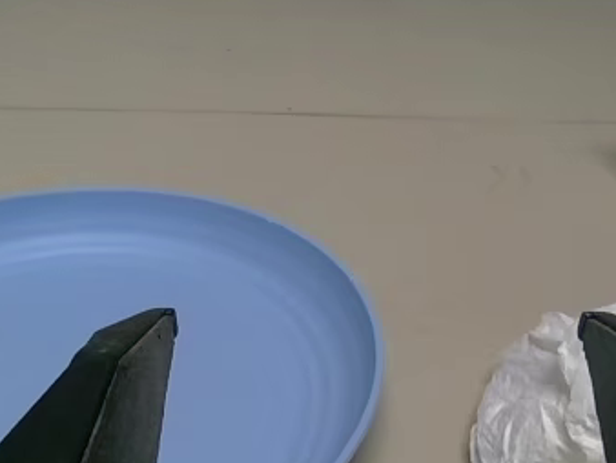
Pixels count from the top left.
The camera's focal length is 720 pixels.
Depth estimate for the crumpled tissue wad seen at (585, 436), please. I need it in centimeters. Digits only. 16.8
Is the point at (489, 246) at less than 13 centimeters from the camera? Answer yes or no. no
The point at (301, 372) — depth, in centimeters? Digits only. 21.4
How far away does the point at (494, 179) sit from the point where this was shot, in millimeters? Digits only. 373
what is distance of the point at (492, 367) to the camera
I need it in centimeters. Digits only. 23.7
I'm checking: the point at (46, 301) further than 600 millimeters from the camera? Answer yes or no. no
